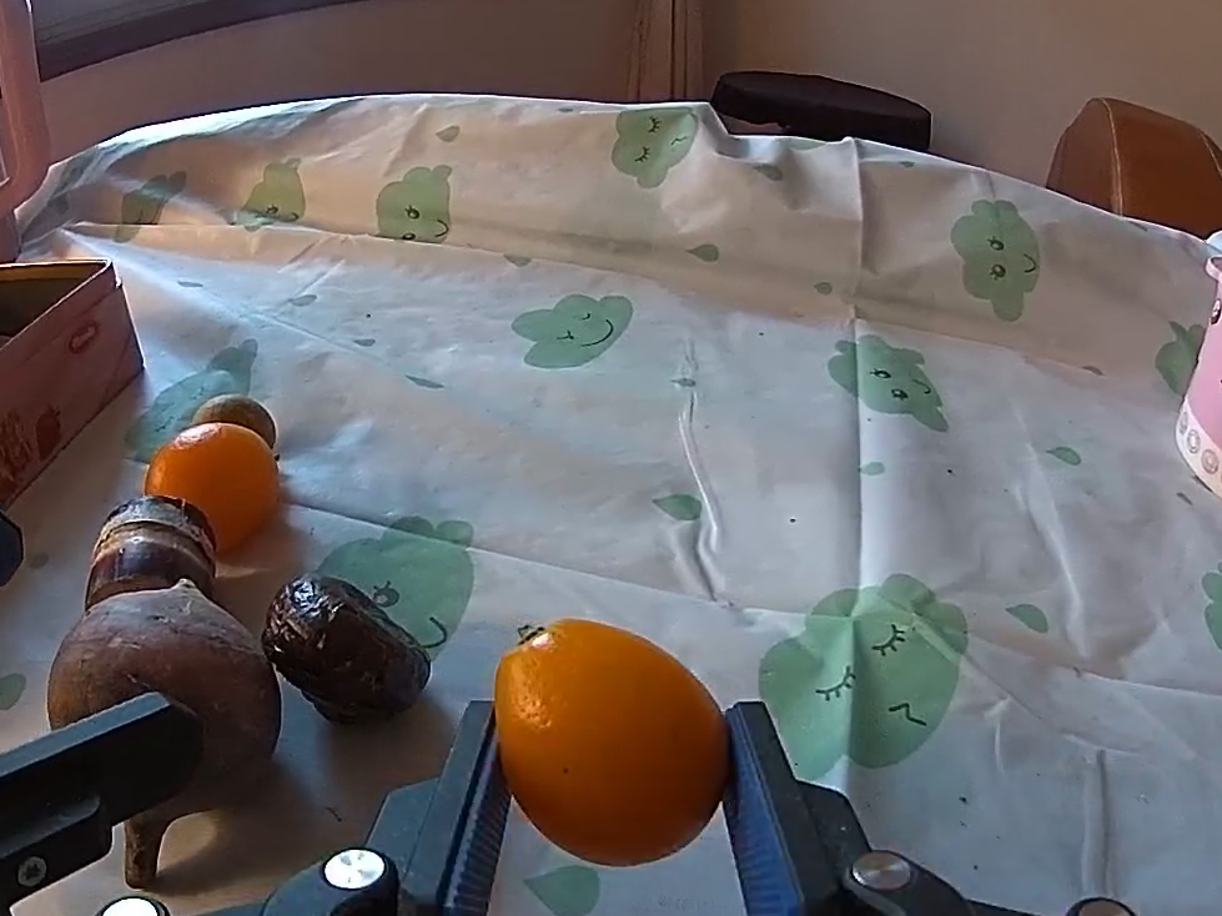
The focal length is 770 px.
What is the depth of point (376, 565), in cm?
19.5
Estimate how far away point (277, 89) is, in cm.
119.1
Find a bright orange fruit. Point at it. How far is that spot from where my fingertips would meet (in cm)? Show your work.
Where the fingertips would meet: pixel (615, 735), depth ≈ 12.9 cm
Bright orange fruit: pixel (611, 743), depth ≈ 10.1 cm
Ahead = object depth − fingertip depth = 10.1 − 12.9 = -2.8 cm
Right of the fingertips ≈ -0.1 cm
Down from the fingertips ≈ -0.7 cm
Distance = √(ahead² + right² + down²) = √((-2.8)² + (-0.1)² + (-0.7)²) = 2.9 cm
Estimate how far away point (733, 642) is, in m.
0.180
